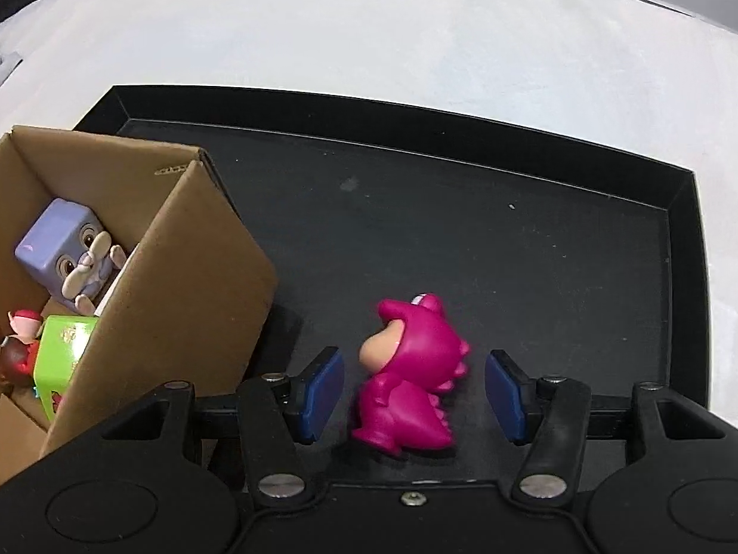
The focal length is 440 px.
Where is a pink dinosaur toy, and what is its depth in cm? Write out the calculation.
Location: (415, 359)
Opposite edges: (366, 368), (453, 380)
Span in the image = √((453 − 366)² + (380 − 368)²) = 88 px
Physical span ≈ 3.4 cm
Depth = focal length × physical span ÷ span in the image = 440 × 3.4 ÷ 88 = 17.0 cm
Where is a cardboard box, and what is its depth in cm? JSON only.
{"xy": [186, 310], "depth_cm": 12.8}
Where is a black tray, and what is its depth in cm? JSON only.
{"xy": [561, 251], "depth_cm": 22.1}
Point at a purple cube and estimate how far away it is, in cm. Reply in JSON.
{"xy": [64, 232], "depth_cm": 17.0}
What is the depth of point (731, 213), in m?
0.224
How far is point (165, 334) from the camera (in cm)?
11.9
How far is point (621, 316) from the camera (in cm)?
20.1
